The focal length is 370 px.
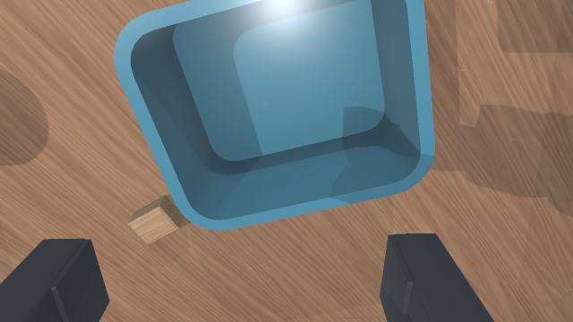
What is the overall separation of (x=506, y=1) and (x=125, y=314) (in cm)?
37.4

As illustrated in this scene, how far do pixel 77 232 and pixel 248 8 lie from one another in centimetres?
21.5

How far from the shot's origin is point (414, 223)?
29.1cm

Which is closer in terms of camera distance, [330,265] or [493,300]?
[330,265]

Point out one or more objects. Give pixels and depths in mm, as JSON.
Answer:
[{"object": "bin", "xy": [280, 104], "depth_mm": 243}, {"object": "block", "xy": [156, 220], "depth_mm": 265}]

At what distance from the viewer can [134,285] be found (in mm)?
316

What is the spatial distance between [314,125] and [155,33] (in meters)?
0.11

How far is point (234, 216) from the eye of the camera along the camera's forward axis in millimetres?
199

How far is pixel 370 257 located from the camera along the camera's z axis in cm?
30.5

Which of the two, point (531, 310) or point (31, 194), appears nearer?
point (31, 194)

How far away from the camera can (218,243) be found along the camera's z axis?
11.71 inches

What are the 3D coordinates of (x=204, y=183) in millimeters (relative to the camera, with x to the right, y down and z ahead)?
(-48, 13, 220)

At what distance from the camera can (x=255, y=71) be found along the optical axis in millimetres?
234

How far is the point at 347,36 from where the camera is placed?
0.23 m

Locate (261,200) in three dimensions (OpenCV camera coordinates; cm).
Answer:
(-1.4, 2.2, 20.6)

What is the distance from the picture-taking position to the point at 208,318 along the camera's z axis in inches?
13.18

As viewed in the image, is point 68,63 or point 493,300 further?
point 493,300

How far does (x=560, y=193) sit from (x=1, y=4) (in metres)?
0.40
